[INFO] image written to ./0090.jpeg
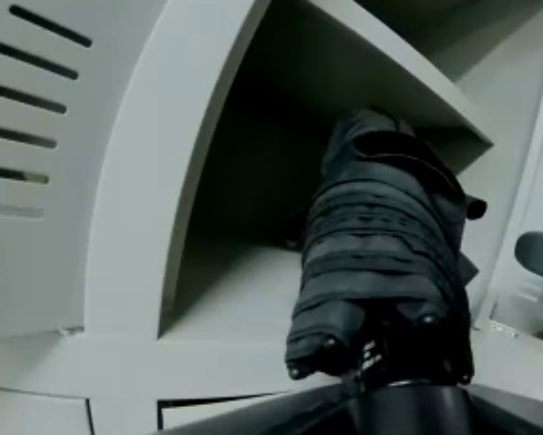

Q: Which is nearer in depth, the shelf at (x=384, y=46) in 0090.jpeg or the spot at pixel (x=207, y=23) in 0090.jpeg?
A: spot at pixel (x=207, y=23) in 0090.jpeg
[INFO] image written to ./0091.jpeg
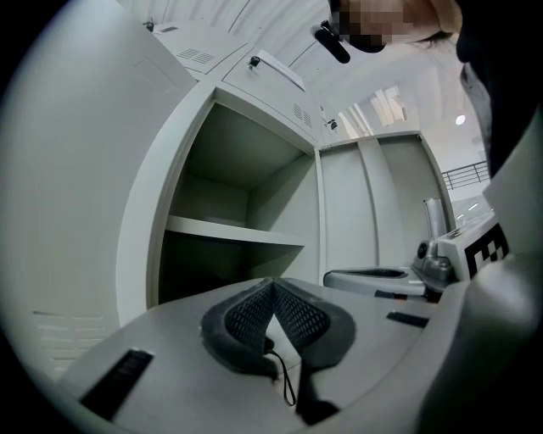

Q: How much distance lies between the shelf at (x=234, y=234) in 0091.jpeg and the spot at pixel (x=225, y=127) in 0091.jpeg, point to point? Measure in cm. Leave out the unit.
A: 24
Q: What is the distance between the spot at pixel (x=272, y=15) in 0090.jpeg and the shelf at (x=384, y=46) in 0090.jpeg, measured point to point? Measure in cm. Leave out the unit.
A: 9
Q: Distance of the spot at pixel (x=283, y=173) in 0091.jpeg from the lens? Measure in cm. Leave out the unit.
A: 40
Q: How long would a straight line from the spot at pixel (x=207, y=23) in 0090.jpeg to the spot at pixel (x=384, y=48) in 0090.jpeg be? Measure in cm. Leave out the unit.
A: 14
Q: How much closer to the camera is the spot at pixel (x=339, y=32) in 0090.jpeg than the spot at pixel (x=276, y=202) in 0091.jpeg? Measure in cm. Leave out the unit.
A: 21
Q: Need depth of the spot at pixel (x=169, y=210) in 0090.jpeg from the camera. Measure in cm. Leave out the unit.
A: 12
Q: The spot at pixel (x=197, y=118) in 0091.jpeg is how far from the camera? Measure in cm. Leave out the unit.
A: 13
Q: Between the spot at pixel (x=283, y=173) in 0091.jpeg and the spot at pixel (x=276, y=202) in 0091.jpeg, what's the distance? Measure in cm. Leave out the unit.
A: 10
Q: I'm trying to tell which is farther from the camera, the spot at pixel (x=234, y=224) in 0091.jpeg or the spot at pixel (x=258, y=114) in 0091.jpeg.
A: spot at pixel (x=234, y=224) in 0091.jpeg
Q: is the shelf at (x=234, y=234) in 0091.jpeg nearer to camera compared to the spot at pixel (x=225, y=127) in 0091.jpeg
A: yes
